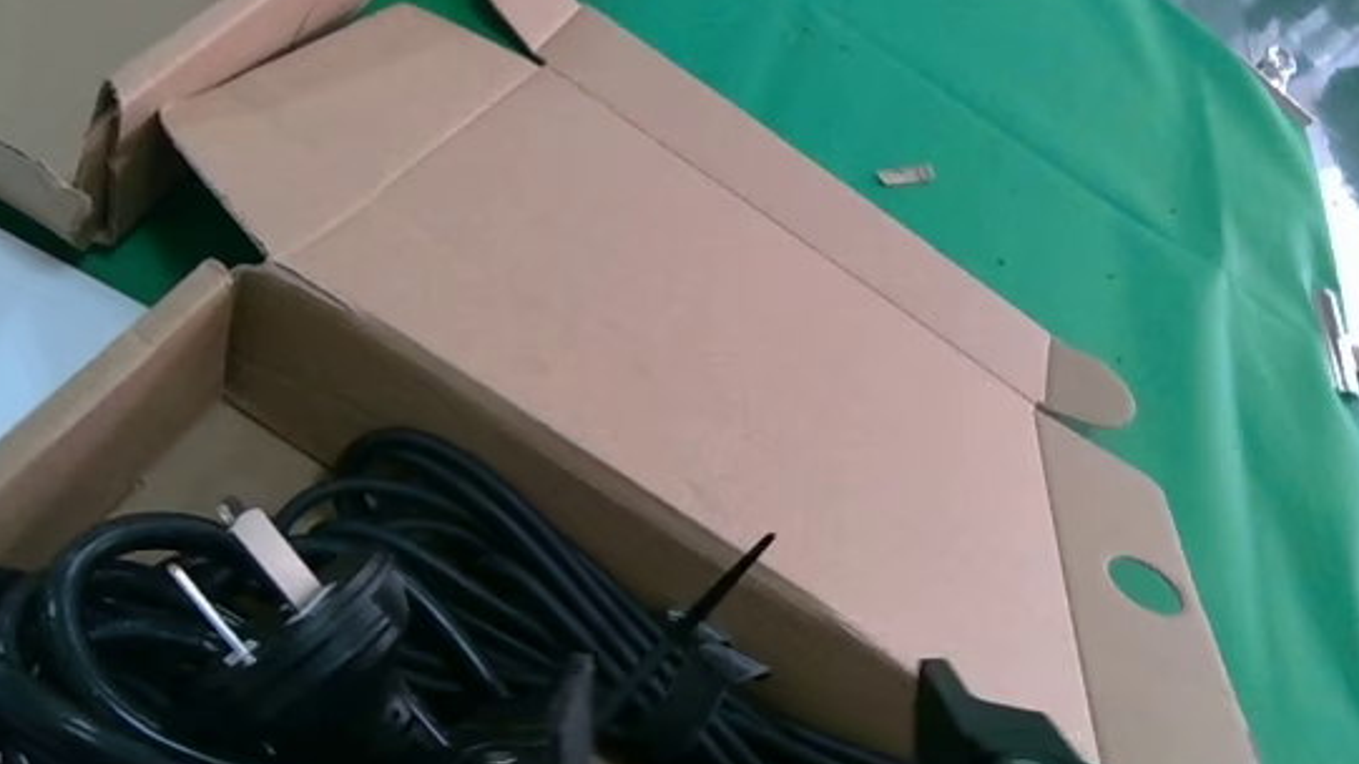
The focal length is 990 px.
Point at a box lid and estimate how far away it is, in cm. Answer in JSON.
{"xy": [584, 232], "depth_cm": 29.3}
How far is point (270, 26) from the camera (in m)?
0.259
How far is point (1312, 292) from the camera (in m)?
0.572
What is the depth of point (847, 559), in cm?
24.6
